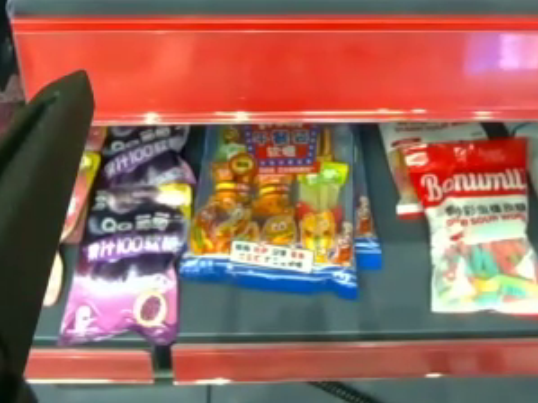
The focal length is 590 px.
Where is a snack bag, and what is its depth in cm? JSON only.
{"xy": [470, 180], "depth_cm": 58.2}
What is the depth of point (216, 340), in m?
0.510
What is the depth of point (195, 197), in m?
0.571
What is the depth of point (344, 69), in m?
0.210
